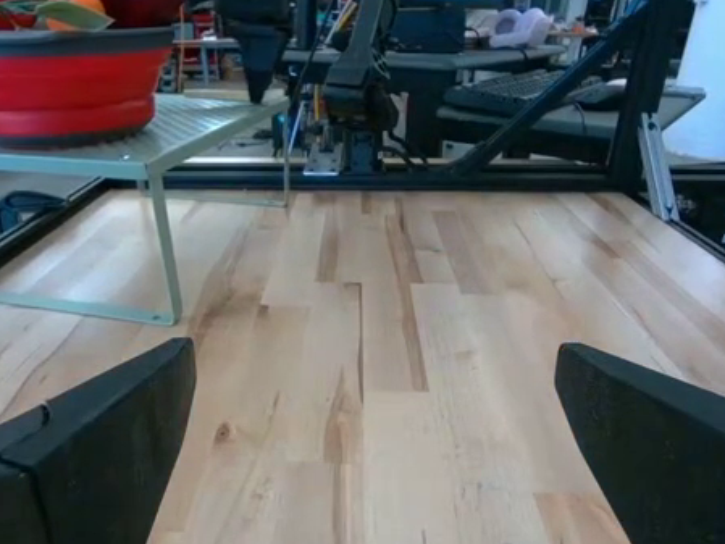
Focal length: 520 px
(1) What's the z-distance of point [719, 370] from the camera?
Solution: About 17 in
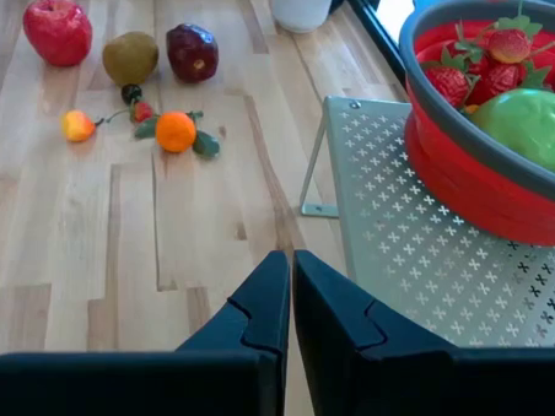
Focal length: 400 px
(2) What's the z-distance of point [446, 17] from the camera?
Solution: About 11 in
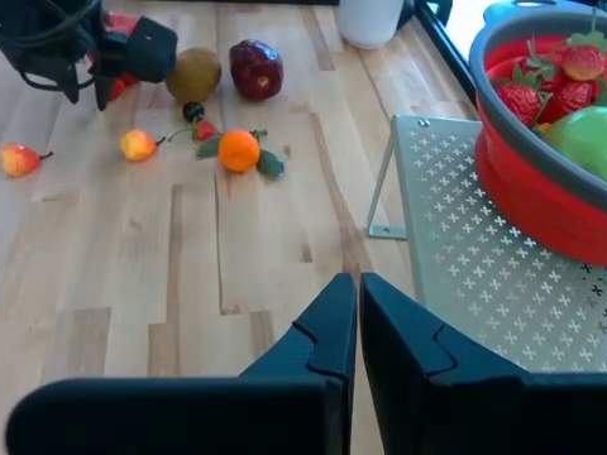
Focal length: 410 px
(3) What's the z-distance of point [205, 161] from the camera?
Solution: About 18 in
